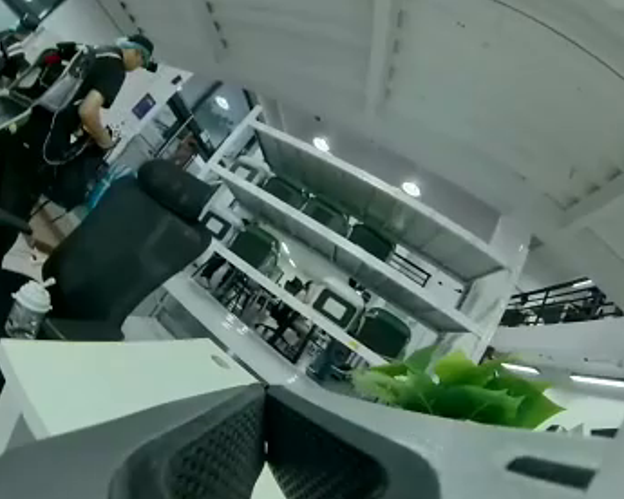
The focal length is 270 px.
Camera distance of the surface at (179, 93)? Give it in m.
4.399 m
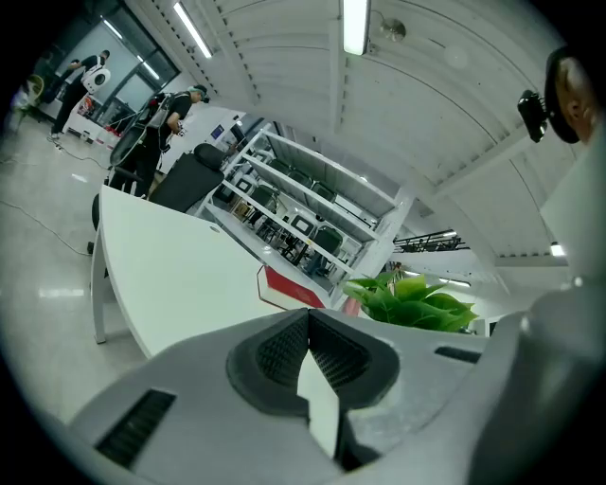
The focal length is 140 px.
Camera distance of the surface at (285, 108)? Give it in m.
2.097 m
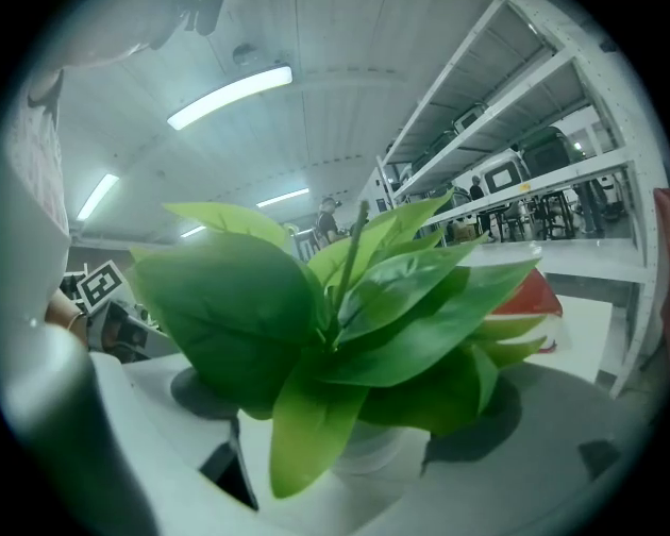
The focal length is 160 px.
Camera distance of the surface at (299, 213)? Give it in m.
4.692 m
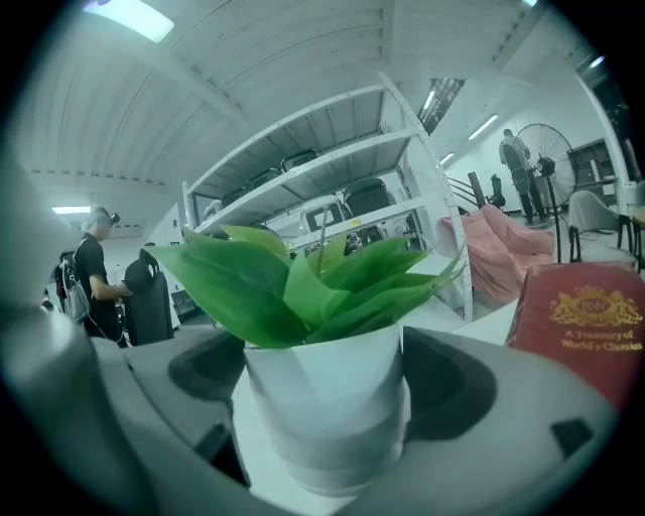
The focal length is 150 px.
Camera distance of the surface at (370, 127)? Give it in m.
1.113 m
